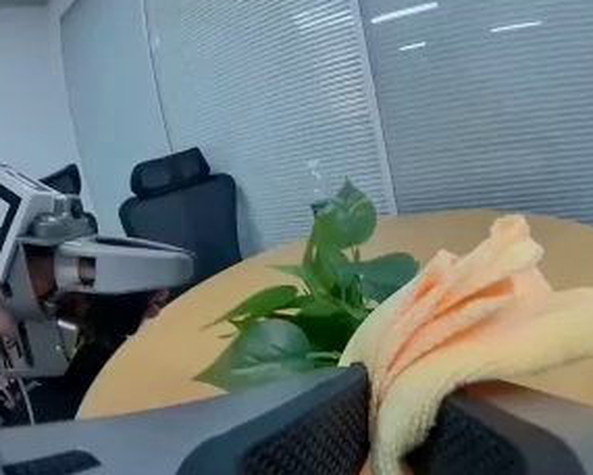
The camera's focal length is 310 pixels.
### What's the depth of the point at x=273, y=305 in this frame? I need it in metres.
0.247

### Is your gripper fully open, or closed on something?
Closed on a cloth

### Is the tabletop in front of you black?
No, the tabletop is a light tan colour.

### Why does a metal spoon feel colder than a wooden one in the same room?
Metal conducts heat away from your hand faster than wood does.

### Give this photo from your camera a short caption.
Gripper holding a cloth beside a leafy plant

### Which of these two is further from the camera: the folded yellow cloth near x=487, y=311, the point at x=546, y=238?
point at x=546, y=238

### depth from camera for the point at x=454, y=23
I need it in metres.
0.766

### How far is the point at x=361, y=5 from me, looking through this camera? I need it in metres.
0.894

